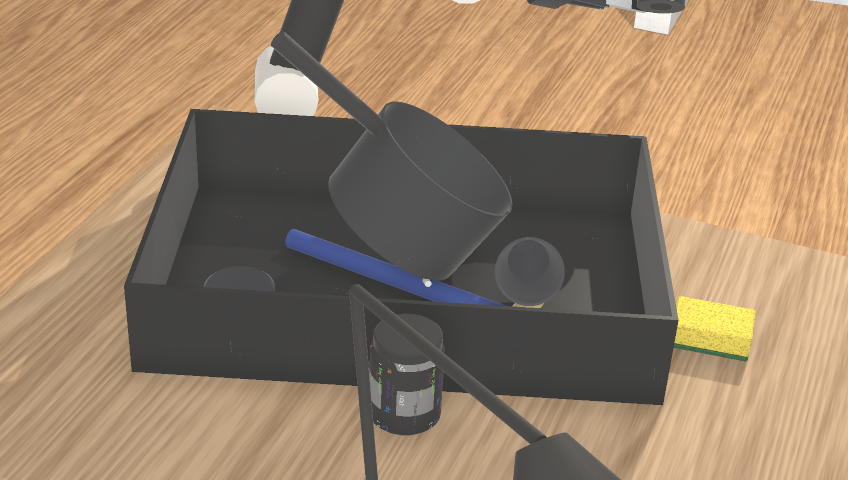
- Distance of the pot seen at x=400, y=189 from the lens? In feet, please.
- 5.4 feet.
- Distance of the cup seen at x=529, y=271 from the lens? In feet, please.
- 5.7 feet.
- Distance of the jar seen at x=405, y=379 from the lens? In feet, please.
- 4.9 feet.
